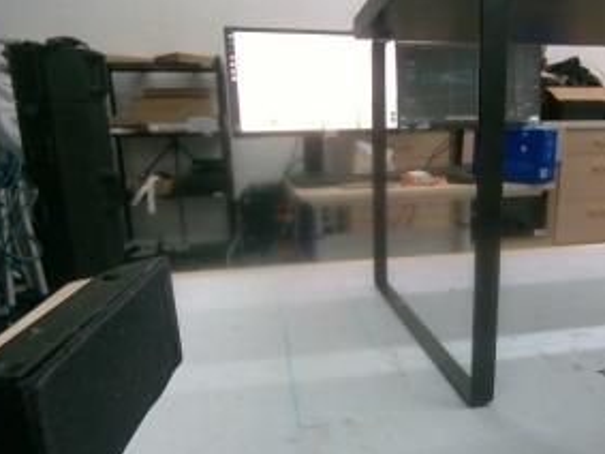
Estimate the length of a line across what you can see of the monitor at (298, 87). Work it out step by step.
Actual span ≈ 33.9 cm
Edges: (298, 31), (298, 131)
Span in pixels = 131 - 31 = 100 px
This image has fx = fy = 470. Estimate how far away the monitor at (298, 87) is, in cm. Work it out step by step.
Distance from the camera = focal length · actual span / span in pixels = 470 · 33.9 / 100 = 159.3 cm
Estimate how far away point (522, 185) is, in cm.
140.5
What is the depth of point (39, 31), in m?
2.649
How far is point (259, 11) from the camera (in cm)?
282.2
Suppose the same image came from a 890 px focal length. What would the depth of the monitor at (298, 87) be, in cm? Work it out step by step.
Distance from the camera = focal length · actual span / span in pixels = 890 · 33.9 / 100 = 301.7 cm
